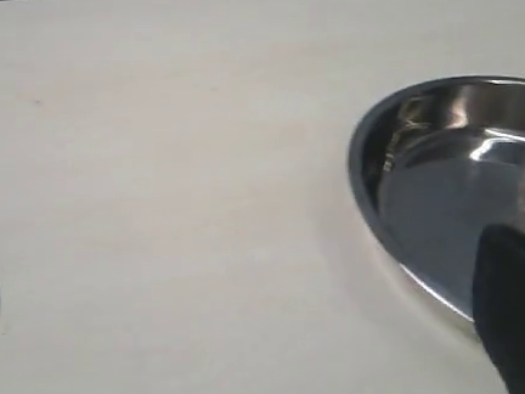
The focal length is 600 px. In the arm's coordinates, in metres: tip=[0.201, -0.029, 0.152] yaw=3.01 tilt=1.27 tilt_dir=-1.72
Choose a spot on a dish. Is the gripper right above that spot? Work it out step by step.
Dish: pixel (412, 200)
Going straight down, the gripper lands: below the picture
Gap right in the picture ≈ 0.121 m
Gap up in the picture ≈ 0.188 m
Picture right, in the arm's axes = (cos(yaw), sin(yaw)) = (cos(3.01), sin(3.01)) = (-0.991, 0.131)
Picture up, in the arm's axes = (-sin(yaw), cos(yaw)) = (-0.131, -0.991)
Move = gap right × picture right + gap up × picture up = 0.121 × (-0.991, 0.131) + 0.188 × (-0.131, -0.991) = (-0.145, -0.170) m
New position = tip + move = (0.201, -0.029) + (-0.145, -0.170) = (0.056, -0.199) m
Length of the move = √((-0.145)² + (-0.170)²) = 0.223 m
Lined up (within 0.02 m)? 0.223 ≥ 0.02, so no
